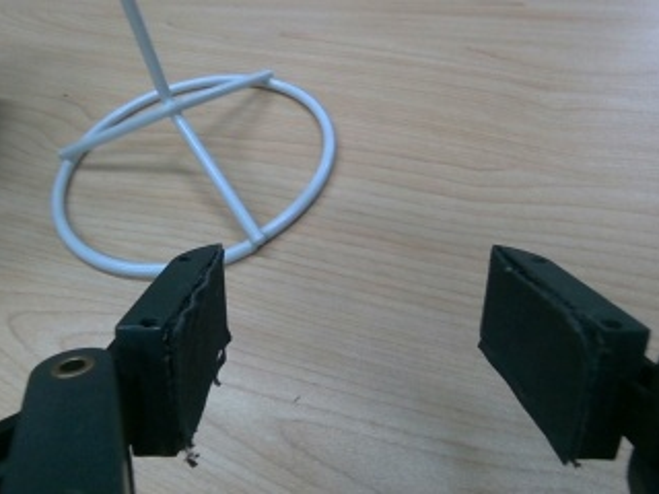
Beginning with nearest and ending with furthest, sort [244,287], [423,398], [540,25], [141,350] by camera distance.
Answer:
1. [141,350]
2. [423,398]
3. [244,287]
4. [540,25]

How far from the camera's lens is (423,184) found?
0.191m

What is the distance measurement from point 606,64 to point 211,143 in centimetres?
20.4

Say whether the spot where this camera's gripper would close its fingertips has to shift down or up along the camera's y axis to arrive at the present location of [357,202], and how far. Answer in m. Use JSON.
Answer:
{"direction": "up", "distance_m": 0.025}

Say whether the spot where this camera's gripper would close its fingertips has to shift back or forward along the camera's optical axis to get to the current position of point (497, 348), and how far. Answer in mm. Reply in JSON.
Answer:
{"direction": "back", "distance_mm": 18}

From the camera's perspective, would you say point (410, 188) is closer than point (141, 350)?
No

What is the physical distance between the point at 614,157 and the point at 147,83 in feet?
0.815

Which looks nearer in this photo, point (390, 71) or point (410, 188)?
point (410, 188)

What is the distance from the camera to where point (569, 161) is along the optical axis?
0.627 feet

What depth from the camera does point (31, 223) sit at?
7.89 inches

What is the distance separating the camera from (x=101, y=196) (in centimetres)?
20.7

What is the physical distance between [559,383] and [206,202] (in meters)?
0.159

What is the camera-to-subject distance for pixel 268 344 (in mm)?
152

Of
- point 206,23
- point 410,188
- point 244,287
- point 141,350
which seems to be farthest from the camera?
point 206,23

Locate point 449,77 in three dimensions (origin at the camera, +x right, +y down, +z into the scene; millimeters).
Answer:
(63, -89, 237)

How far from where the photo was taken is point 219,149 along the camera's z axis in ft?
0.720

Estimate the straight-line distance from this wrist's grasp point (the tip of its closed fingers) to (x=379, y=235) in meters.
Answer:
0.066

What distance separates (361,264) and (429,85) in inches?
4.67

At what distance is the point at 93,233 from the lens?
7.59 inches

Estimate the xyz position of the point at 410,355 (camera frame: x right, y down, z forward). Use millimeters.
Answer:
(26, 35, 146)

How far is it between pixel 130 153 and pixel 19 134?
0.256ft

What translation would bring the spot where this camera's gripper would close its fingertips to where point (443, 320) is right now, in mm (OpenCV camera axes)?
(33, 18, 39)

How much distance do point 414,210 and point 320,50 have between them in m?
0.139

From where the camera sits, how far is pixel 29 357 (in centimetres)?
15.8

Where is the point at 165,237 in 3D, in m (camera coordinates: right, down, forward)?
(-0.069, -0.004, 0.187)

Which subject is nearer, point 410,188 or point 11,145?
point 410,188

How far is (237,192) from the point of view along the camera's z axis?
199mm
